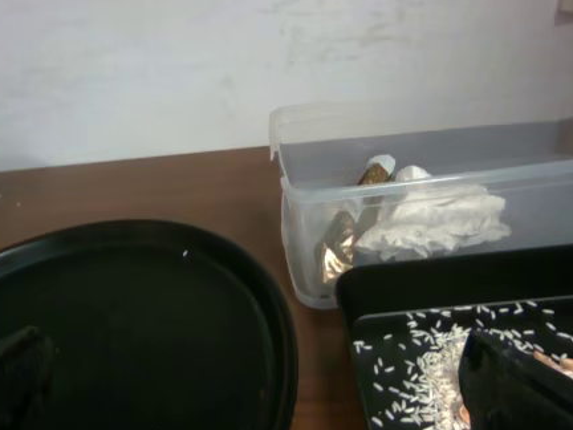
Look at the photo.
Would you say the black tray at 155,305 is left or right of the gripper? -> left
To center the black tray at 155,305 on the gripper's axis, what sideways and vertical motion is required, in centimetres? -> 8.3 left / 16.2 down
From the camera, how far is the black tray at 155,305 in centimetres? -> 35.8
